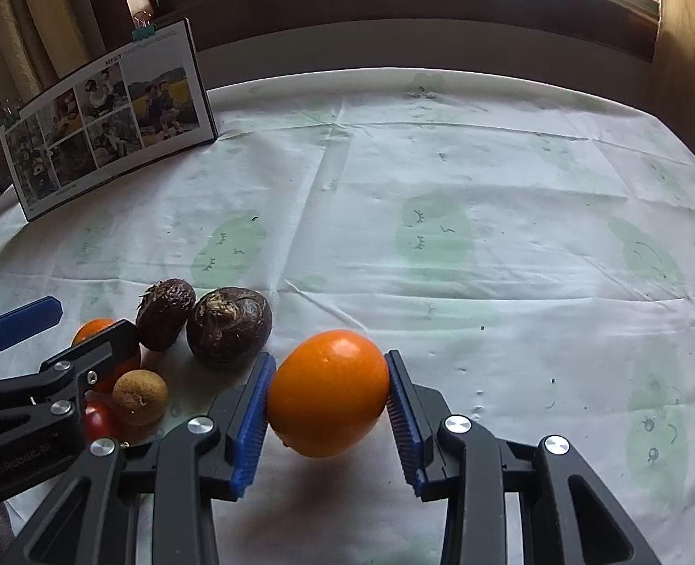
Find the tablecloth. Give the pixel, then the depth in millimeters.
x=497, y=252, 171 millimetres

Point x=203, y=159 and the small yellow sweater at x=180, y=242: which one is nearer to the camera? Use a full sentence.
The camera can't see the small yellow sweater from here.

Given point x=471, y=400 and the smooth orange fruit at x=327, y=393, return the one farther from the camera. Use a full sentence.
Given point x=471, y=400 and the smooth orange fruit at x=327, y=393, the farther one from the lens is point x=471, y=400.

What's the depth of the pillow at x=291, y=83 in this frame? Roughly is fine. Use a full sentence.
This image doesn't seem to have a pillow in it.

